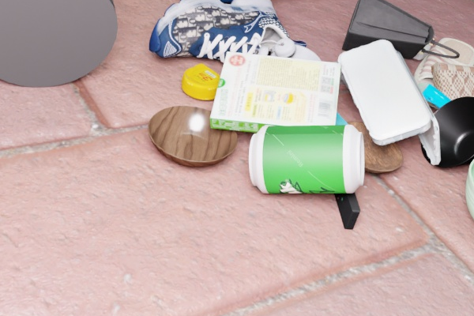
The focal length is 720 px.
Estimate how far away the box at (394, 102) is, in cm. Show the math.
Endpoints: (372, 41), (434, 164)
Physical size ≈ 21.2 cm
Size in pixels = √((434 - 372)² + (164 - 41)²) = 138 px
Depth = focal length · physical size / size in pixels = 720 · 21.2 / 138 = 110.6 cm
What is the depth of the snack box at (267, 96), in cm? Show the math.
Endpoints: (216, 90), (337, 101)
Physical size ≈ 17.0 cm
Size in pixels = √((337 - 216)² + (101 - 90)²) = 121 px
Depth = focal length · physical size / size in pixels = 720 · 17.0 / 121 = 101.2 cm
